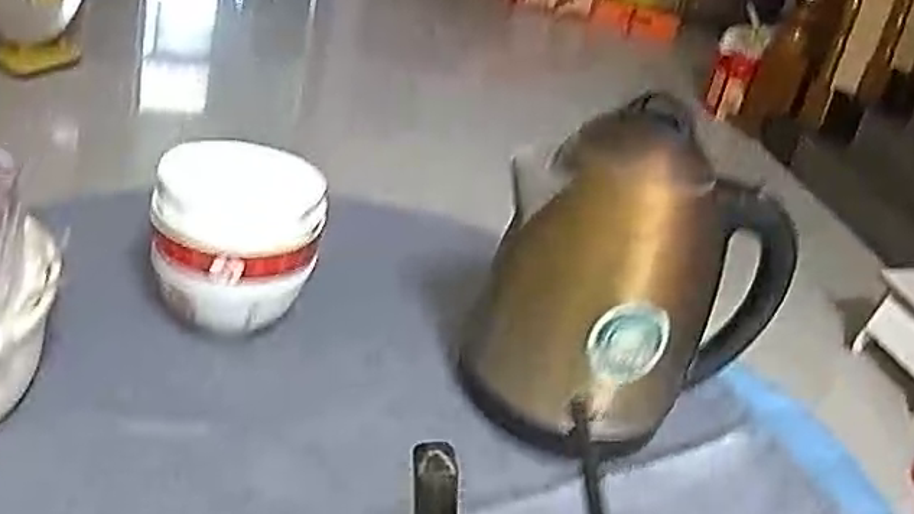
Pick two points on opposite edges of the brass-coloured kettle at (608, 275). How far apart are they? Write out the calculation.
True span ≈ 21.9 cm
Opposite edges: (476, 404), (714, 172)
Apparent span = √((714 − 476)² + (404 − 172)²) = 332 px
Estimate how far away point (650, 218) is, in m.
0.513
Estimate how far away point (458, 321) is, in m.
0.698
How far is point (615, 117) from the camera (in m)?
0.532
